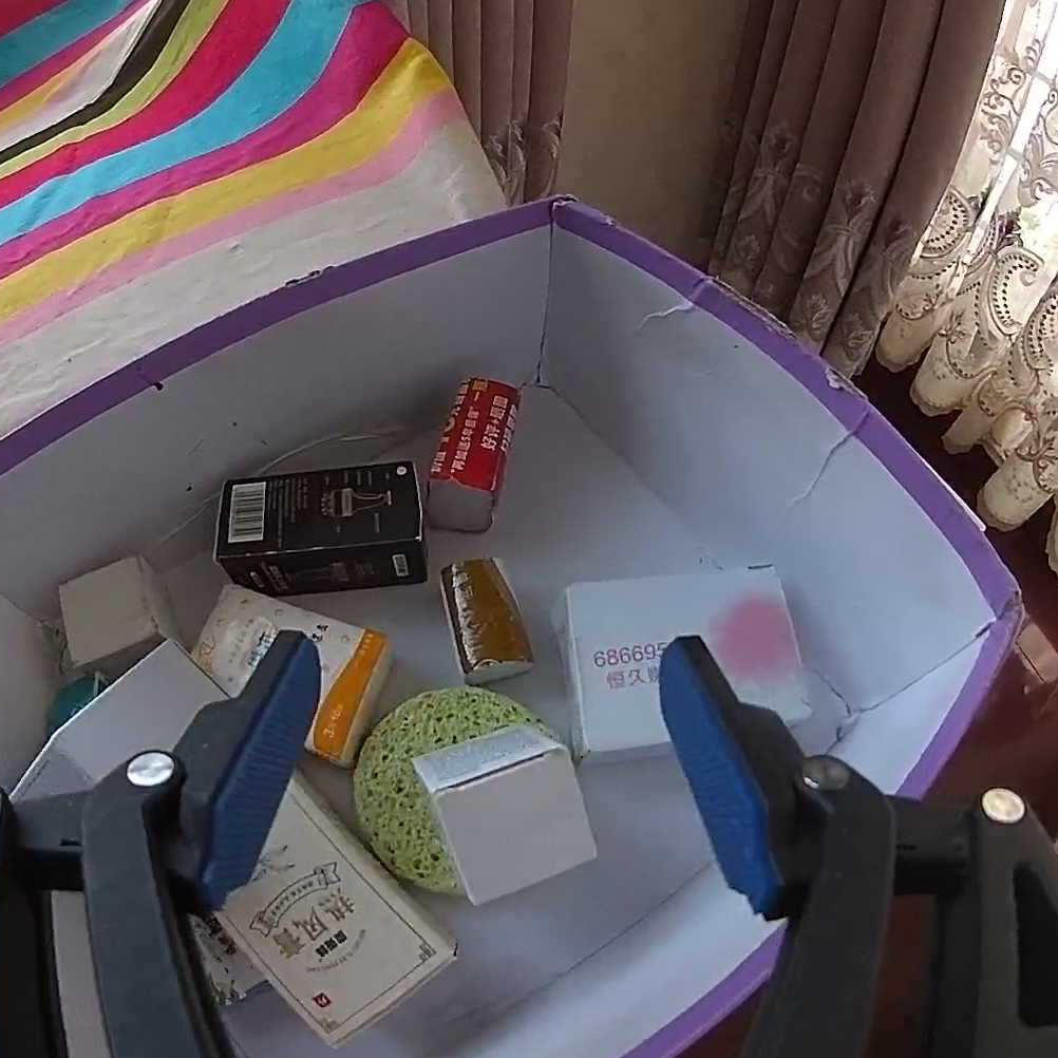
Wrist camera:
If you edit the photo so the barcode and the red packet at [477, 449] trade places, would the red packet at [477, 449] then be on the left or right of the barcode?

left

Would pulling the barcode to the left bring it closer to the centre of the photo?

no

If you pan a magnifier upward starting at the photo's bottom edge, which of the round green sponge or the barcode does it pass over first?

the round green sponge

